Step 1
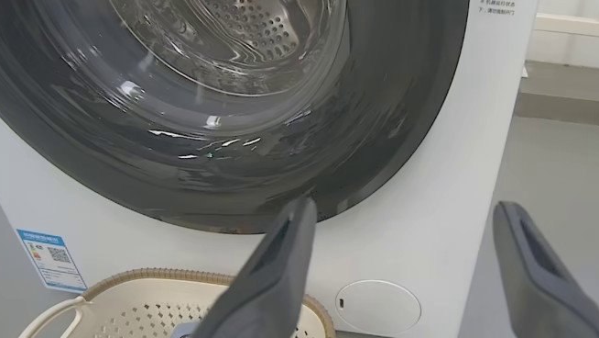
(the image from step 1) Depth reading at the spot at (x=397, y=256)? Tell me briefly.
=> In camera coordinates, the spot at (x=397, y=256) has a depth of 49.7 cm.
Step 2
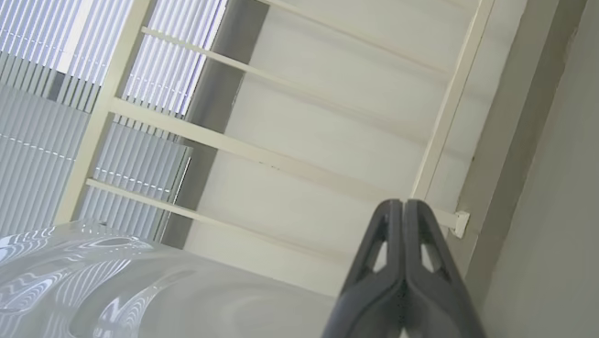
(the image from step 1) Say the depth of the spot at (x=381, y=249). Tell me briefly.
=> The range from the camera to the spot at (x=381, y=249) is 49.7 cm.
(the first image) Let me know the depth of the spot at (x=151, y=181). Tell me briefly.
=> From the lens, the spot at (x=151, y=181) is about 47.7 cm away.
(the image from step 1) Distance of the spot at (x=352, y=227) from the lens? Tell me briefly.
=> From the lens, the spot at (x=352, y=227) is about 48.9 cm away.
